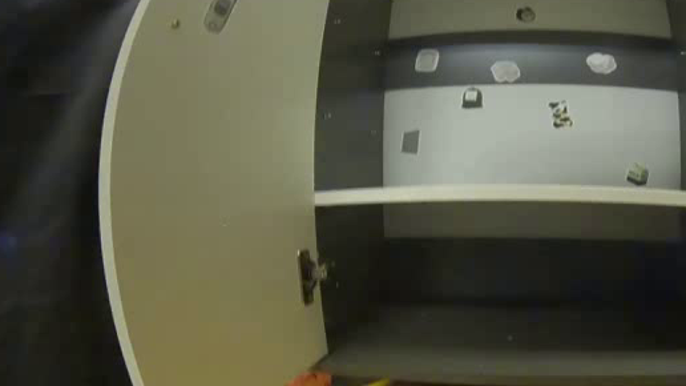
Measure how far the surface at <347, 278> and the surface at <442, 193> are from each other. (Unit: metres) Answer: Around 0.194 m.
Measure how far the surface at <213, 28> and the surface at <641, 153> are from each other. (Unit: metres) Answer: Around 0.602 m.
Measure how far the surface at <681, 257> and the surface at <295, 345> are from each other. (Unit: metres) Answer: Around 0.510 m.
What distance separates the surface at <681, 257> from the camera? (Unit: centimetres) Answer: It's about 43.3 cm away.
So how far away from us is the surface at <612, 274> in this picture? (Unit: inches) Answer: I'd say 19.3 in.
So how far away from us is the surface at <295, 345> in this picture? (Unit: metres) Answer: It's roughly 0.394 m from the lens.
